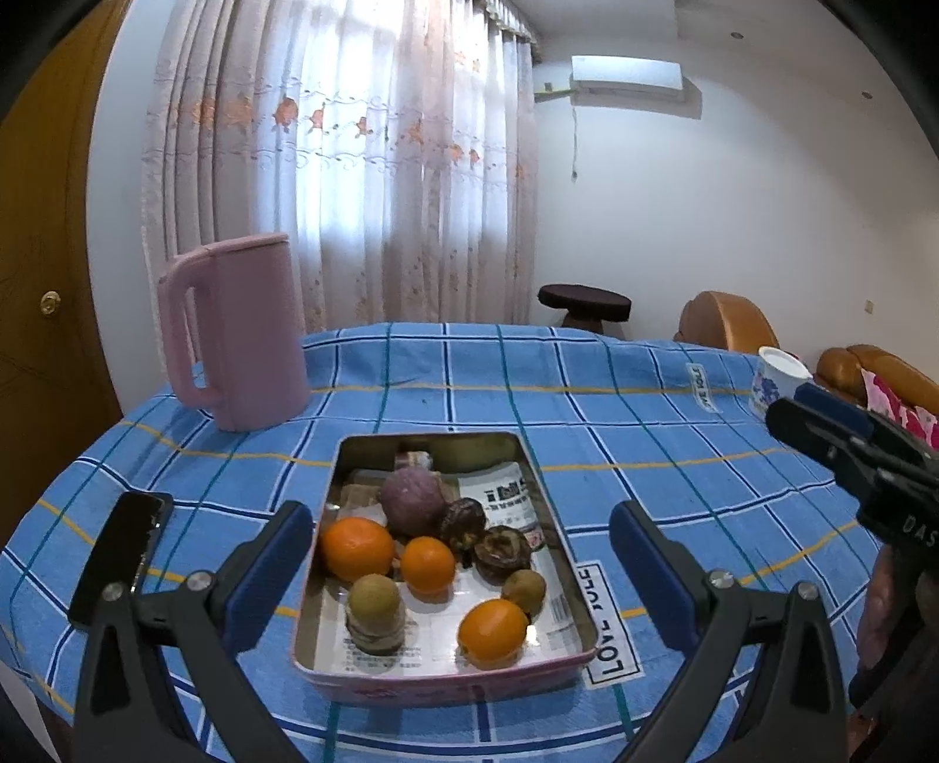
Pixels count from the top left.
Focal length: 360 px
Input: If this photo were rotated a full 360 degrees, would the pink jug end up to the right or left of the purple fruit @ (410, 501)?
Output: left
Input: From the viewpoint of someone standing in front of the camera but facing toward the lens, on which side, right or left, does the purple fruit @ (410, 501) sit relative to the pink jug?
Output: left
Input: Would it be a mistake to say the purple fruit @ (410, 501) is smaller than the pink jug?
Output: no
Input: A snug case is made for the pink jug and another for the purple fruit @ (410, 501). Which case should the gripper reach for to store the purple fruit @ (410, 501), the bigger box or the smaller box?
Output: the smaller box
